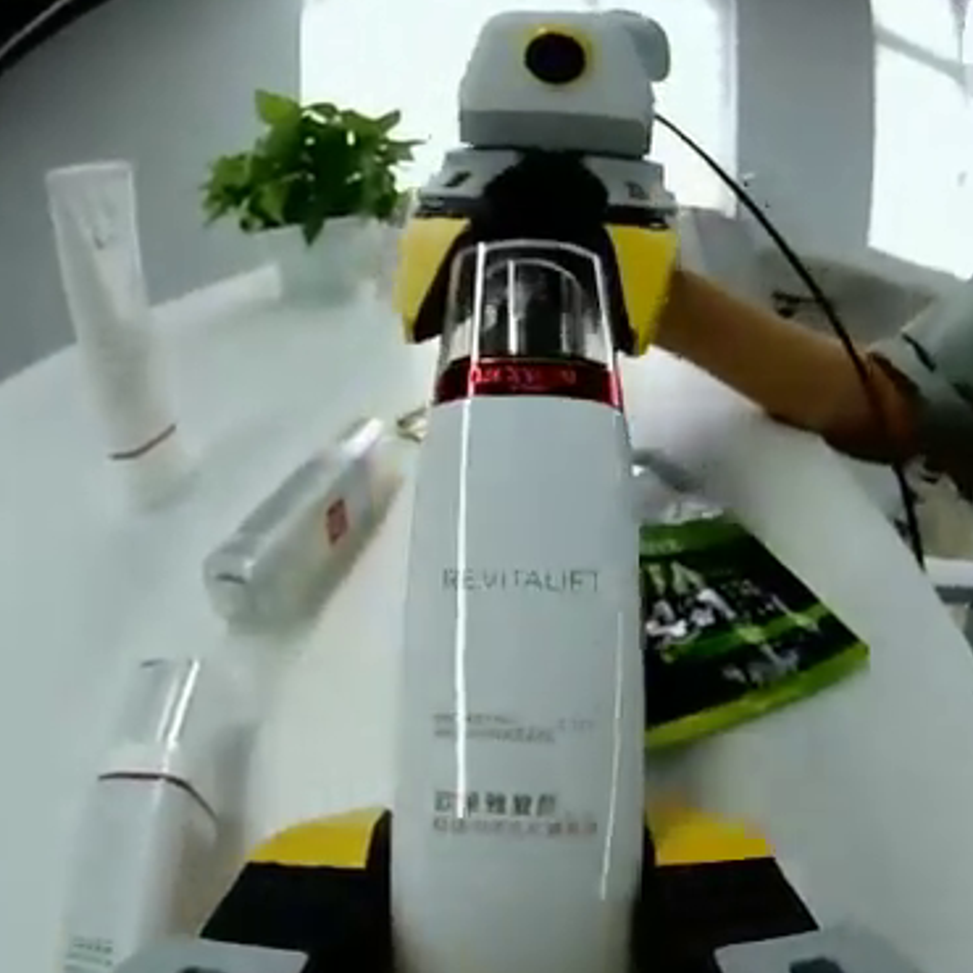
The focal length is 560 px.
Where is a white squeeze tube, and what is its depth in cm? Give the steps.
Position in the image: (519, 687)
Edge pixels: (404, 673), (641, 679)
Span in pixels = √((641 - 404)² + (679 - 673)²) = 237 px
Physical span ≈ 3.8 cm
Distance = focal length · physical span / span in pixels = 560 · 3.8 / 237 = 9.0 cm
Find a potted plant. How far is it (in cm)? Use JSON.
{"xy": [316, 174], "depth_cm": 67.8}
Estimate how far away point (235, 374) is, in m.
0.454
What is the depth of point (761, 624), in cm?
17.7
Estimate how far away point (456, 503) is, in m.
0.093
